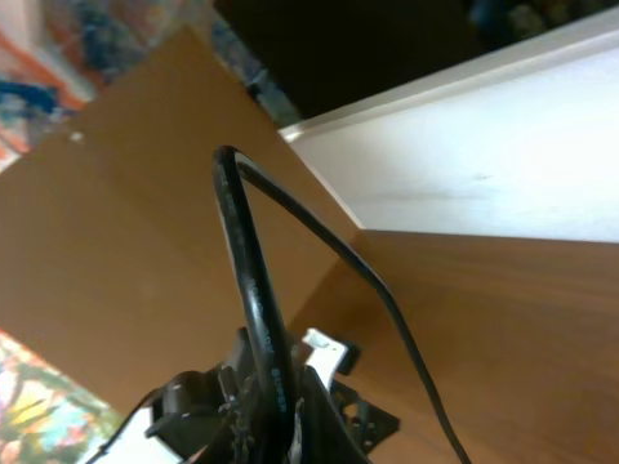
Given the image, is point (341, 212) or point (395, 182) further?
point (341, 212)

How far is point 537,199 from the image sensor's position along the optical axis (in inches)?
31.71

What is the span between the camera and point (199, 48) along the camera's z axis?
39.41 inches

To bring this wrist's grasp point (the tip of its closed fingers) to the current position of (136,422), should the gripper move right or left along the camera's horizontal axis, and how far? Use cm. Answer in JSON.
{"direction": "left", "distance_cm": 18.2}

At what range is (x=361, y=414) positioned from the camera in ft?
1.600

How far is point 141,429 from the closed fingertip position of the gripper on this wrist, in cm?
41.2

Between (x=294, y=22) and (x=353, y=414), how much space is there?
0.956m

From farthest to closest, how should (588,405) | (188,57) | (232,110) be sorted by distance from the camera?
(232,110) > (188,57) > (588,405)

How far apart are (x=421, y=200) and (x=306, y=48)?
0.506m

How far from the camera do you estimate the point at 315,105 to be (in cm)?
124.7

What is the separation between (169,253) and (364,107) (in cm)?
55.5

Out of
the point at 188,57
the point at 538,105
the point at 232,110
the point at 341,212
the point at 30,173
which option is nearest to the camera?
the point at 538,105

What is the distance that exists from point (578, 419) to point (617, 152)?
0.392 meters

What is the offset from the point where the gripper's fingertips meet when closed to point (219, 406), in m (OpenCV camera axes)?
(-0.093, 0.155, 0.354)

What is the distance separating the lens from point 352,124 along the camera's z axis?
976mm

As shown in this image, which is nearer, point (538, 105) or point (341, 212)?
point (538, 105)

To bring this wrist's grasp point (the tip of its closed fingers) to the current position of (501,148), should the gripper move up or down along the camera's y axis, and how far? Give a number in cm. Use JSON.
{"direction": "up", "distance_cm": 18.5}

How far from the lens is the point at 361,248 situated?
4.101ft

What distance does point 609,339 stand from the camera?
2.131 feet

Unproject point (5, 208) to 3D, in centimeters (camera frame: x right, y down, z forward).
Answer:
(-60.0, -4.7, 79.4)

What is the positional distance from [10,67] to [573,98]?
1439 millimetres

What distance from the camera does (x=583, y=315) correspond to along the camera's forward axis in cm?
70.2

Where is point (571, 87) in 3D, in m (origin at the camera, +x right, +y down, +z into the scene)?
(0.373, -0.207, 0.608)

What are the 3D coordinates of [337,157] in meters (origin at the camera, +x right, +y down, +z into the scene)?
(0.073, -0.197, 1.120)

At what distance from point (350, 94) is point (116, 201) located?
0.664 m

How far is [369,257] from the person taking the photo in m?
1.193

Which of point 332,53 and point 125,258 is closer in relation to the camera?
point 125,258
